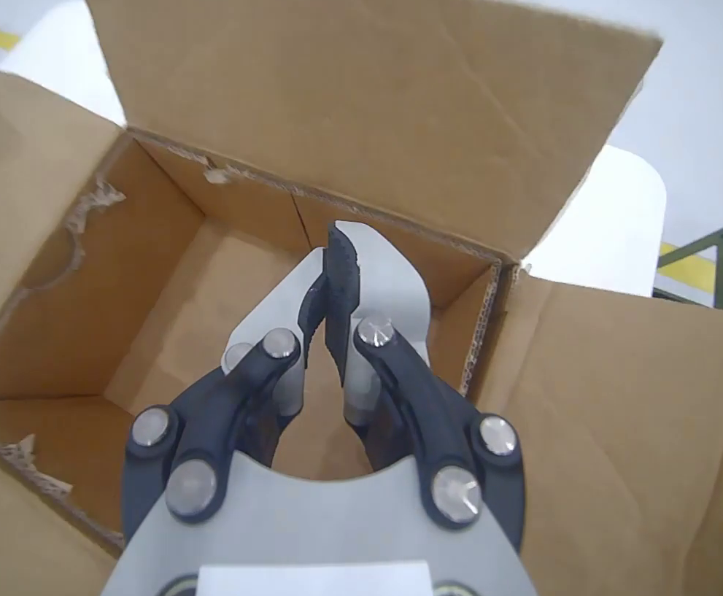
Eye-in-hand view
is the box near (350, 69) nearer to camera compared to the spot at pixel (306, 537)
no
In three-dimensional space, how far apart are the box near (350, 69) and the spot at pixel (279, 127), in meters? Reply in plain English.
The 3D distance between the box near (350, 69) and the spot at pixel (279, 127) comes to 0.060 m.
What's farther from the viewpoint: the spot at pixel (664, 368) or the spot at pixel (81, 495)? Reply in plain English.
When the spot at pixel (664, 368) and the spot at pixel (81, 495) are compared by camera distance, the farther is the spot at pixel (81, 495).
